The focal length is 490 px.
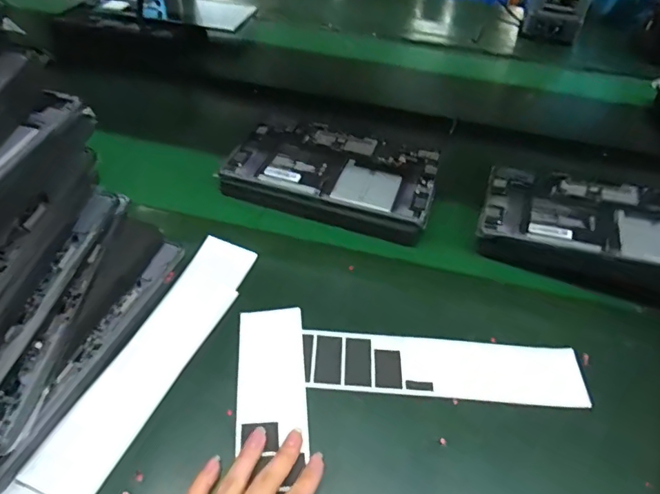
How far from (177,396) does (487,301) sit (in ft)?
1.015

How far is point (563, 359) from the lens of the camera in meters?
0.450

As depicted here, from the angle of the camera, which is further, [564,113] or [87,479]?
[564,113]

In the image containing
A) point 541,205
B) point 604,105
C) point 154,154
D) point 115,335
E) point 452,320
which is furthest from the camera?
point 604,105

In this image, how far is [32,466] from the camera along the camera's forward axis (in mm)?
358

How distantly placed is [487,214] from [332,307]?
21.5cm

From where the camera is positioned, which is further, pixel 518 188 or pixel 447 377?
pixel 518 188

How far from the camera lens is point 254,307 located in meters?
0.475

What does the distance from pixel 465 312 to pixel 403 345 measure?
7.9 centimetres

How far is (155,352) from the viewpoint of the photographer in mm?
433

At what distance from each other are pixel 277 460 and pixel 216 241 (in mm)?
246

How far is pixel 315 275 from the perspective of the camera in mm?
509

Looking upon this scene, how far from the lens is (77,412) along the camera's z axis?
0.389 m

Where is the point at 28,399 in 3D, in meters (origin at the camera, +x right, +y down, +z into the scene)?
(-0.215, 0.109, 0.348)

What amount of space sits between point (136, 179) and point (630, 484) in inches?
22.19

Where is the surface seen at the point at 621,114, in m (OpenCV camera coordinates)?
(0.604, -0.274, 1.009)

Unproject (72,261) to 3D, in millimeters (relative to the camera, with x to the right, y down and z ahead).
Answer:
(-213, 12, 402)

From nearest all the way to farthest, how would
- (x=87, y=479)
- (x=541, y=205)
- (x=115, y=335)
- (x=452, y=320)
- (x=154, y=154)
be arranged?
(x=87, y=479), (x=115, y=335), (x=452, y=320), (x=541, y=205), (x=154, y=154)

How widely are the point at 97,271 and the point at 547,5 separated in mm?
1023

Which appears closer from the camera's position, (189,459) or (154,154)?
(189,459)

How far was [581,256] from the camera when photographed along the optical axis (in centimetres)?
50.2

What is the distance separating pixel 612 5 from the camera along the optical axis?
44.91 inches

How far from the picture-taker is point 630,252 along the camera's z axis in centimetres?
50.0
